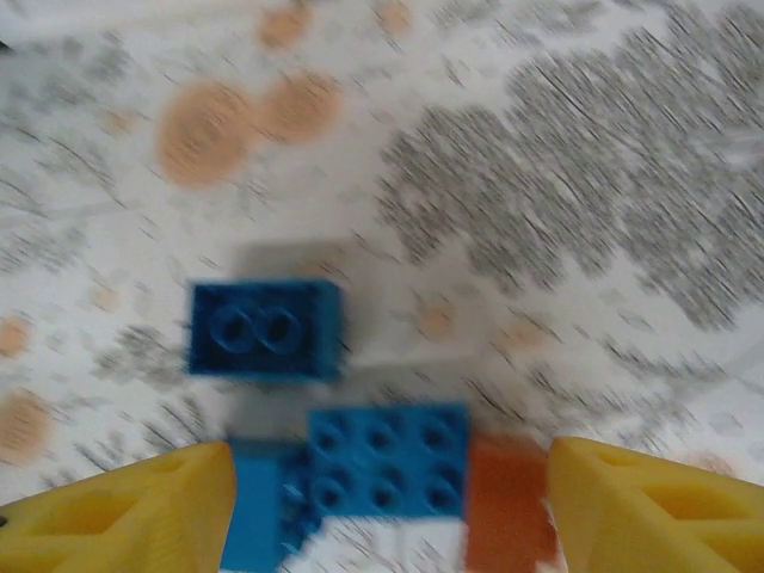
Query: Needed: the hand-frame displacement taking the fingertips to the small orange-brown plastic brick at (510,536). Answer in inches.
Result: right 1.2 / down 1.4 / forward 0.3
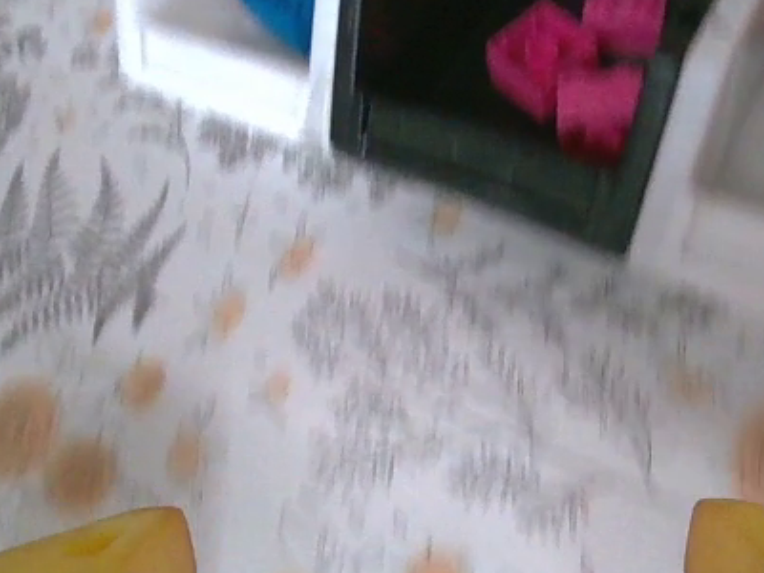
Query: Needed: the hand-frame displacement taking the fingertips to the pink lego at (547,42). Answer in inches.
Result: right 1.8 / up 1.0 / forward 9.0
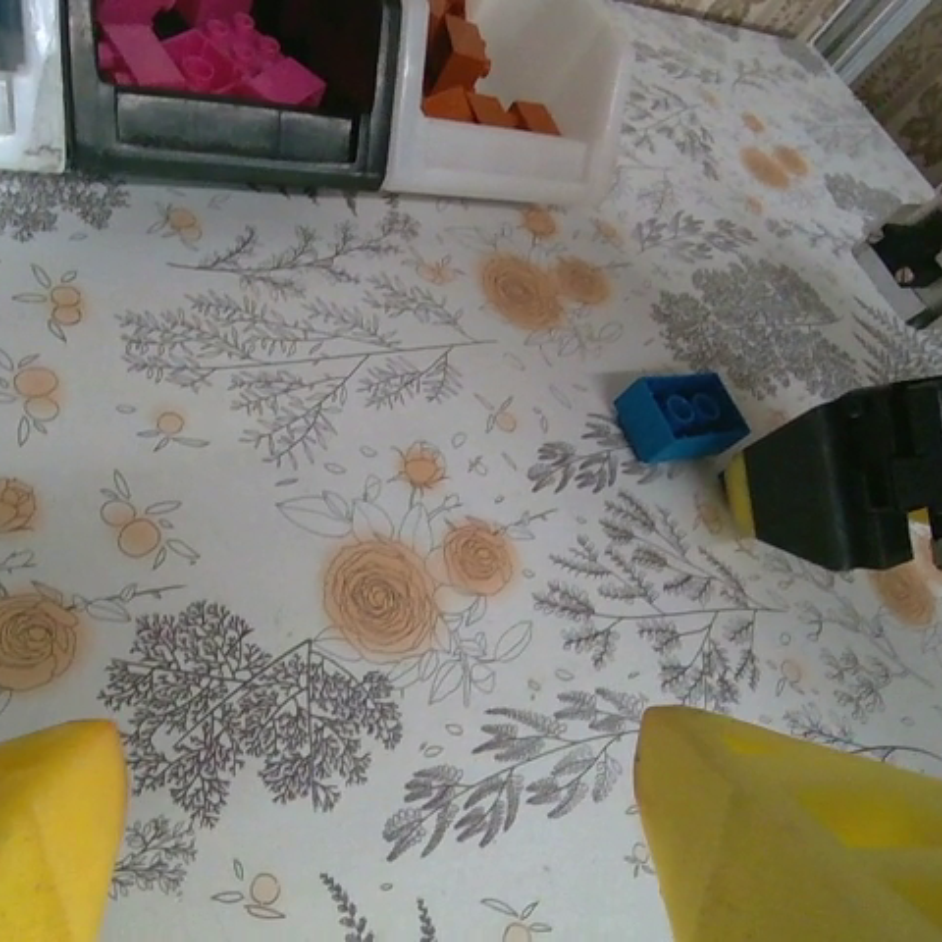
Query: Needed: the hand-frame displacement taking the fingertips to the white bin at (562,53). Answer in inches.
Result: right 3.6 / up 3.7 / forward 13.6
